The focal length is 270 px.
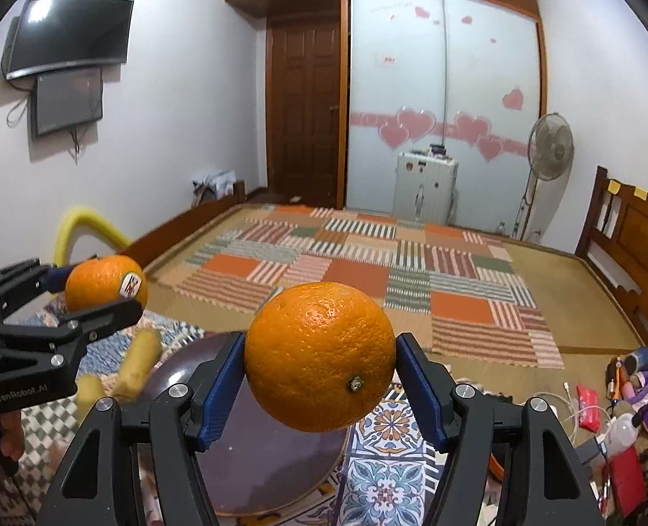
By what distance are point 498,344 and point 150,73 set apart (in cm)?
205.7

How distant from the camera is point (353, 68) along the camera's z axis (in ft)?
5.202

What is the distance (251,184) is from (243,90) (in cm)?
99.5

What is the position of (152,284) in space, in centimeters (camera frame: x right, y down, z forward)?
(-53.0, 6.3, 71.6)

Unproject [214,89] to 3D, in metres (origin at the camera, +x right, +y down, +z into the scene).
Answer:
(-0.867, -1.410, 1.725)

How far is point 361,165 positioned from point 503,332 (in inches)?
64.77

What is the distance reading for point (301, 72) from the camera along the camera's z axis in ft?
7.072

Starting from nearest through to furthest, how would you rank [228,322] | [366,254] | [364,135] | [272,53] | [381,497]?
[381,497] < [228,322] < [366,254] < [364,135] < [272,53]

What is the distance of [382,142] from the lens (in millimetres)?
1800

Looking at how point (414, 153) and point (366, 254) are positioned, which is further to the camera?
point (414, 153)

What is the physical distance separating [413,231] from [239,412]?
1027mm

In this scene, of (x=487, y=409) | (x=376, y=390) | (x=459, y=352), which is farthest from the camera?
(x=459, y=352)

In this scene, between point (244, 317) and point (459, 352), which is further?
point (244, 317)

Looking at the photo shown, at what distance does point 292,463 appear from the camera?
0.162 m

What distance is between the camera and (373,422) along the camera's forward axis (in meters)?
0.210

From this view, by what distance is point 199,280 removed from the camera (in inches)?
29.35

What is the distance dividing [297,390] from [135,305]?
11.0cm

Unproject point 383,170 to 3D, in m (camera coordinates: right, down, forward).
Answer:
(0.441, -0.688, 1.891)

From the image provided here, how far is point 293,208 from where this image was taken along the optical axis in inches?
51.45

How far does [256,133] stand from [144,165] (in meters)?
1.514

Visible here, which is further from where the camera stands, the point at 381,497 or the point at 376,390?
the point at 381,497

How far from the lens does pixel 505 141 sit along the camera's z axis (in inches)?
58.64

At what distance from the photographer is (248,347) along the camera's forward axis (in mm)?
98
